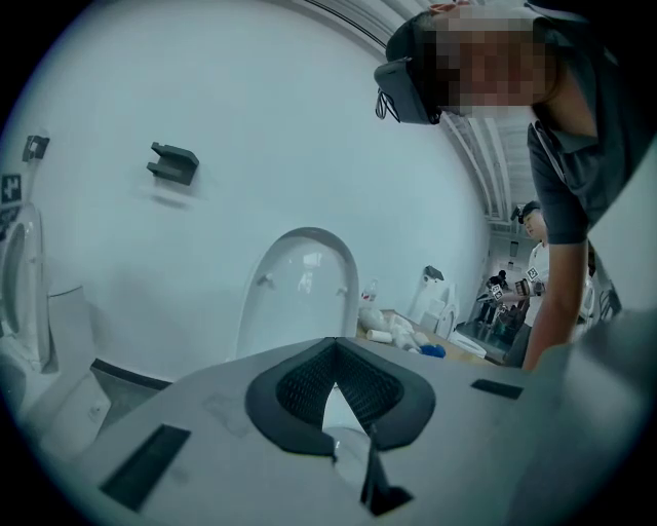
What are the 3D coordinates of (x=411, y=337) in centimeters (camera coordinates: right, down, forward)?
(34.0, 32.2, 56.8)

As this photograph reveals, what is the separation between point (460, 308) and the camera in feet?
6.805

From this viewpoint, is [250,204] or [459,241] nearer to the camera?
[250,204]

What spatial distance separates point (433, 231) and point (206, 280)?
1.565 m

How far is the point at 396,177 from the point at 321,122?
559 millimetres

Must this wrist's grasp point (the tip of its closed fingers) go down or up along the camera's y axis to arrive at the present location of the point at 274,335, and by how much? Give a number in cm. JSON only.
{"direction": "down", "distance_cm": 14.6}

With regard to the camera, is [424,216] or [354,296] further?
[424,216]

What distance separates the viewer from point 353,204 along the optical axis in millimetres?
755

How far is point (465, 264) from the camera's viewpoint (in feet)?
6.003

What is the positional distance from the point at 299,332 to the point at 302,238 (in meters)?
0.272

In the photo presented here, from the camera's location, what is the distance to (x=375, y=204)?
82.4 centimetres

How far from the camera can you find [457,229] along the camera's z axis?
4.844 feet

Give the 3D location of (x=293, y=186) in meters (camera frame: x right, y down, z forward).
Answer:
(-0.155, -0.312, 0.599)

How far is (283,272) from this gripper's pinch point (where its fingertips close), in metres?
0.316

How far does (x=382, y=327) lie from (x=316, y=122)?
973 mm

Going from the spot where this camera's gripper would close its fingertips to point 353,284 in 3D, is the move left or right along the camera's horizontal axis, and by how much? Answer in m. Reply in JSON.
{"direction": "right", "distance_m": 0.071}

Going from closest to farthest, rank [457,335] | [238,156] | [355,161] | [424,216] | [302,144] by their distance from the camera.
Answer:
1. [238,156]
2. [302,144]
3. [355,161]
4. [424,216]
5. [457,335]

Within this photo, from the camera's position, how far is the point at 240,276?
556 millimetres

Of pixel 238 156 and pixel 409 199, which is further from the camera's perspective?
pixel 409 199

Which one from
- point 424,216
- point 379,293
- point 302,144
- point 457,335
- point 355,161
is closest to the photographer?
point 302,144

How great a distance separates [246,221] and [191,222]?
209 millimetres

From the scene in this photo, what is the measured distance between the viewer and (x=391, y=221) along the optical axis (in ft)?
2.973

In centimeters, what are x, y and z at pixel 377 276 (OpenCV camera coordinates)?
(28.6, 9.7, 91.7)

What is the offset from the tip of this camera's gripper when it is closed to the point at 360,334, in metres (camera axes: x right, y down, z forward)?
(0.115, 0.243, 0.474)

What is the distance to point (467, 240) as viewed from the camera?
5.713ft

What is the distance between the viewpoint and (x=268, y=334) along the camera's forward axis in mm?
368

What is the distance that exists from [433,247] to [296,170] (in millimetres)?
1263
